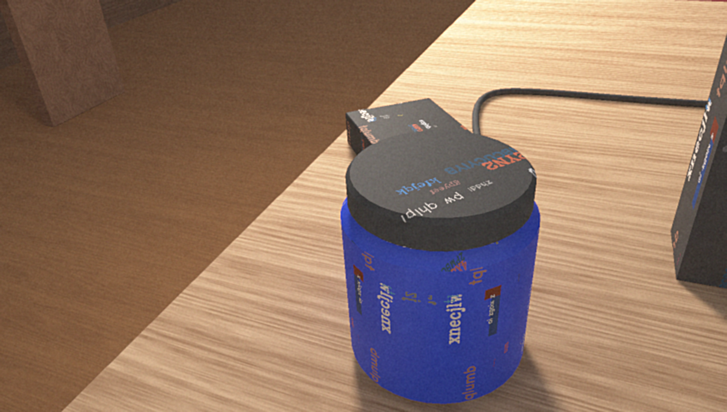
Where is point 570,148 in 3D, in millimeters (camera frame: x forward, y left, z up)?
(453, -164, 46)

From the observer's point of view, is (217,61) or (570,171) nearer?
(570,171)

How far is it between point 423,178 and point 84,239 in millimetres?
1869

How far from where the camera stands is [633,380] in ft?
0.850

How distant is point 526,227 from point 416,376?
0.255 ft

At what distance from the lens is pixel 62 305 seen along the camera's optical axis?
1.579 meters

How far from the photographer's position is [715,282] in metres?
0.307

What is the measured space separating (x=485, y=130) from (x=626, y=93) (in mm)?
158

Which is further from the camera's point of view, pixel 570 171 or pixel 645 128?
pixel 645 128

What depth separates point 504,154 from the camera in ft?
0.786

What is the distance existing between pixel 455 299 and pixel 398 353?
0.131 ft

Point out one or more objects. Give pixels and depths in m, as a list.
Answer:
- jar (439, 262): 0.209 m

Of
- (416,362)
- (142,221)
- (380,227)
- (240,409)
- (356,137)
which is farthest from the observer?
(142,221)

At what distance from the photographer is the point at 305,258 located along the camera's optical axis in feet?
1.145

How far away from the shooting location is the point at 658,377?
0.853ft

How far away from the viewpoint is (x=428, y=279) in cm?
21.1

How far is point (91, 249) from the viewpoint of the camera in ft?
5.902

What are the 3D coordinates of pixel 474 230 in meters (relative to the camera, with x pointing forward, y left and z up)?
(0.204, -0.040, -0.009)
